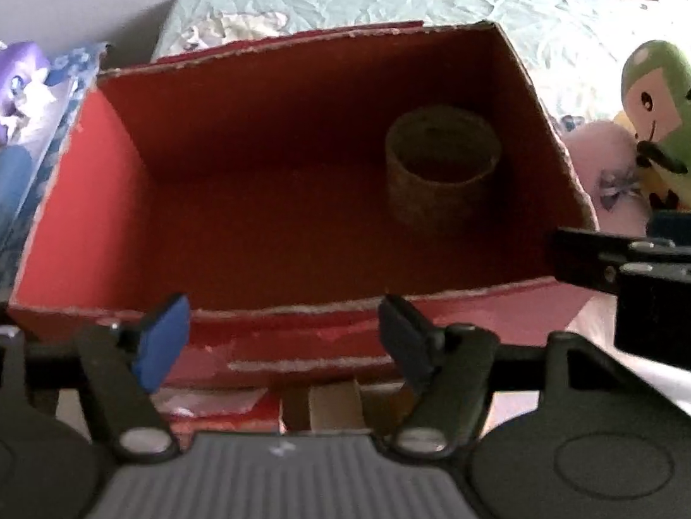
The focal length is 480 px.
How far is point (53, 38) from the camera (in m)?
0.67
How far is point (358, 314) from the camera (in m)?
0.19
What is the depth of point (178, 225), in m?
0.37
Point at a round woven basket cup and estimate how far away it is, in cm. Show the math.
Location: (445, 152)
Edge pixels: (441, 106), (448, 231)
Apparent size = √((448 − 441)² + (231 − 106)²) = 125 px
Real size ≈ 8.6 cm
Depth = focal length × real size ÷ apparent size = 480 × 8.6 ÷ 125 = 33.0 cm
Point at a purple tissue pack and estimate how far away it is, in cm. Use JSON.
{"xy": [19, 63], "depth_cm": 47.2}
